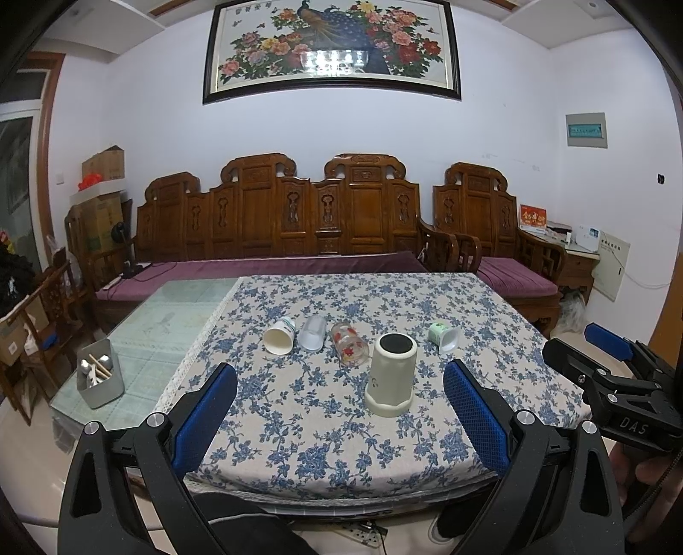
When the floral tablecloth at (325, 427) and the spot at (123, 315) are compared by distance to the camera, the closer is the floral tablecloth at (325, 427).
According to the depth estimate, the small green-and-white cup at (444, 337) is 57.2 centimeters from the camera.
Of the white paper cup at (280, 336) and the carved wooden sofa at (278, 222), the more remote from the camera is the carved wooden sofa.
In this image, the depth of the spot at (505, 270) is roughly 134.1 centimeters.
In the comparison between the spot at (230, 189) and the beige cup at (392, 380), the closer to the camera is the beige cup at (392, 380).
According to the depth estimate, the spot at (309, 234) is 164.2 centimeters from the camera.
